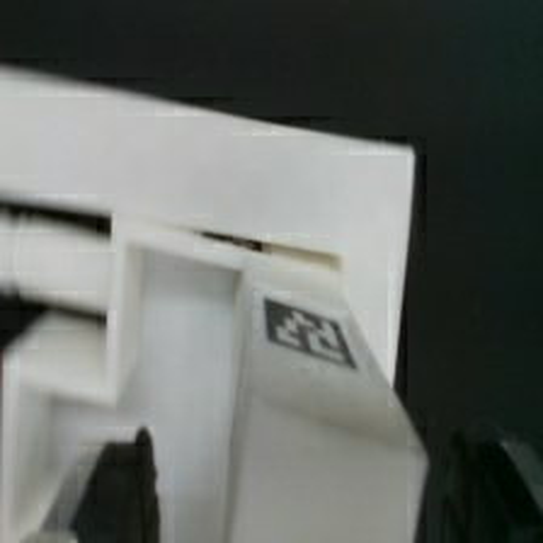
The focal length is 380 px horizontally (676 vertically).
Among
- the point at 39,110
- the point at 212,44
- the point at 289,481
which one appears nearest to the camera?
the point at 289,481

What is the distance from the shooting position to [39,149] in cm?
11.3

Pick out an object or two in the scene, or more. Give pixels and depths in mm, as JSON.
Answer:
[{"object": "tag", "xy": [309, 333], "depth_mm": 93}]

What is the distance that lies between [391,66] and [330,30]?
0.02 metres

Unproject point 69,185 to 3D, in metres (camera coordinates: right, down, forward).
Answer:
(-0.062, -0.014, 0.115)

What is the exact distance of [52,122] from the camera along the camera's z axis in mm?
112

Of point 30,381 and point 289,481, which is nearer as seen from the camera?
point 289,481

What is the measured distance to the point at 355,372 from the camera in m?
0.08

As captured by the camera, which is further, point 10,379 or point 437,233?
point 437,233

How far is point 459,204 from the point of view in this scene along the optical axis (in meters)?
0.15

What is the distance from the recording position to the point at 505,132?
15.1cm

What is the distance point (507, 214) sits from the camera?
155 mm

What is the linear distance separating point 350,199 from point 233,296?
5.3cm

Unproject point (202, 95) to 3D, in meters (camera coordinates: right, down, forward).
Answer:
(-0.027, -0.035, 0.141)

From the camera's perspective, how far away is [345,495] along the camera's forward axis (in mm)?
66

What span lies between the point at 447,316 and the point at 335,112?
0.07 m

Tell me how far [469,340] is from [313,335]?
0.323 feet

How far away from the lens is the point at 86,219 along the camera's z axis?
13.4 cm
